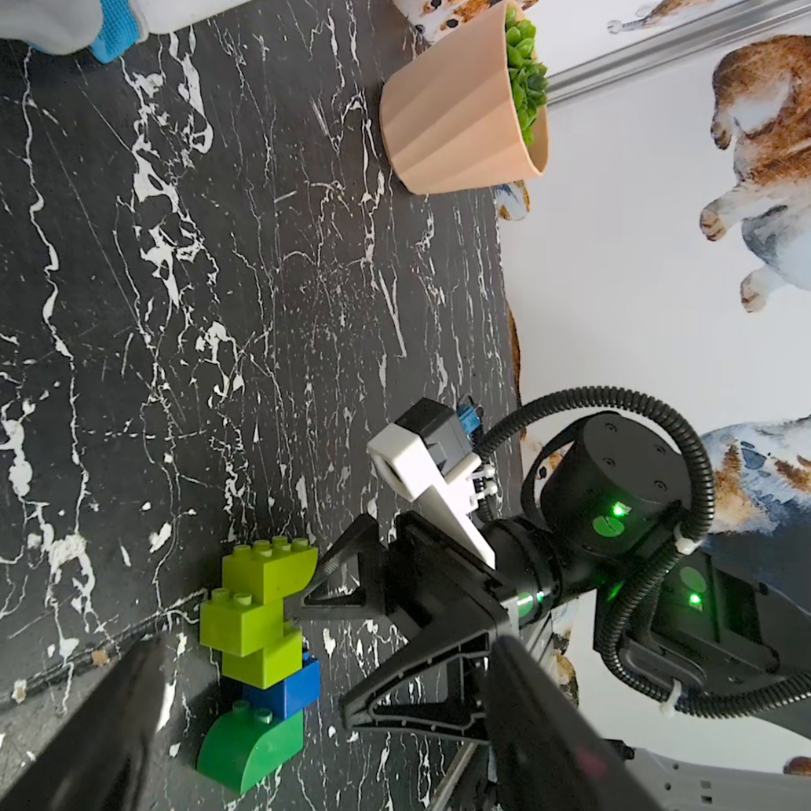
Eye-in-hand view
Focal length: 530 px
- In this picture, how far from the camera is the lego seen at (254, 740)? Answer in centimetres.
= 26.2
- how far to strafe and how far to raise or lower to aim at the blue brick seen at (291, 695)
Answer in centimetres.
= left: 2.0; down: 18.1
- Right or left: which way to slide the gripper toward the lego seen at (254, 740)?
= left
- In a straight line, how far is the lime brick seen at (239, 626) from the fingertips? Answer in centimetres.
= 18.1
- After going 9 cm forward, am I still short of the blue brick seen at (291, 695)? Yes or no?
= yes
